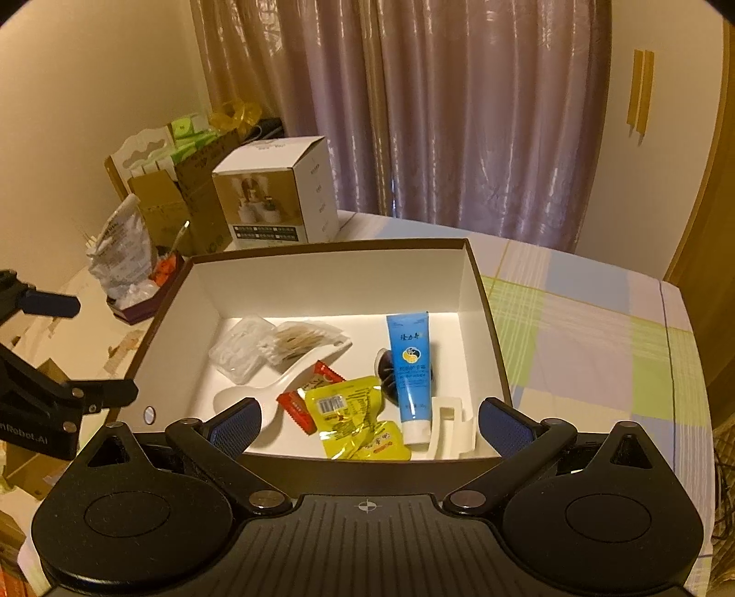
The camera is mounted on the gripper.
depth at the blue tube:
36.0 centimetres
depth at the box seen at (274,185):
41.1 centimetres
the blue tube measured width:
3.4 centimetres
